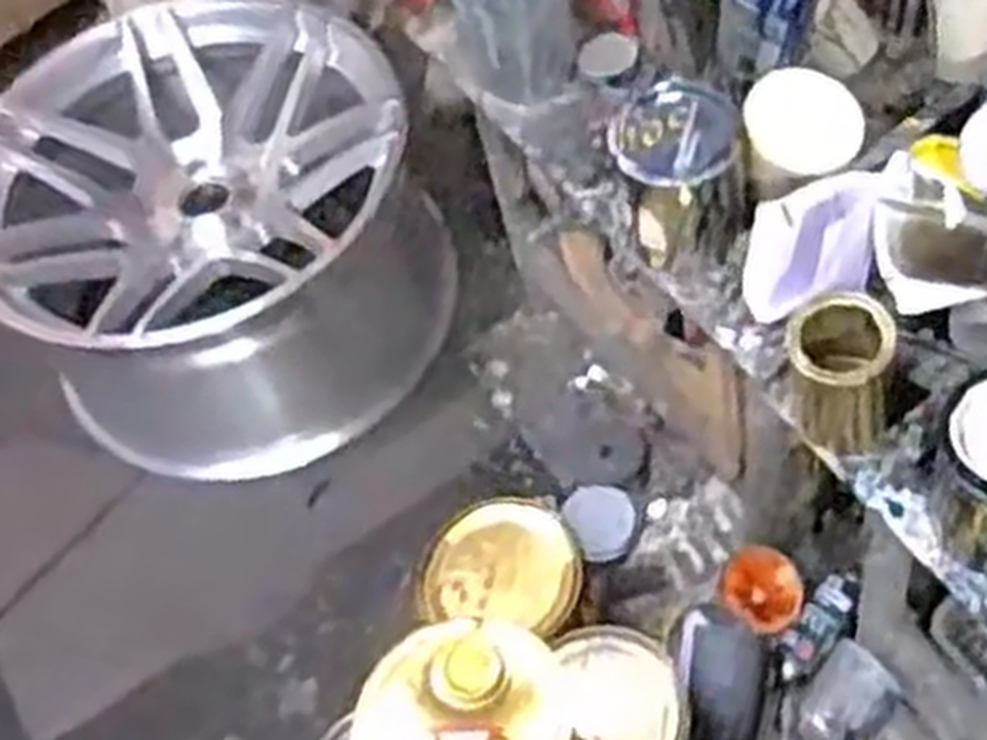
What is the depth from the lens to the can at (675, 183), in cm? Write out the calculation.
Opposite edges: (668, 76), (668, 267)
True size across the line of sight ≈ 15.0 cm
Apparent size = 267 - 76 = 191 px
Focal length ≈ 1370 px
Depth = focal length × true size / apparent size = 1370 × 15.0 / 191 = 107.6 cm
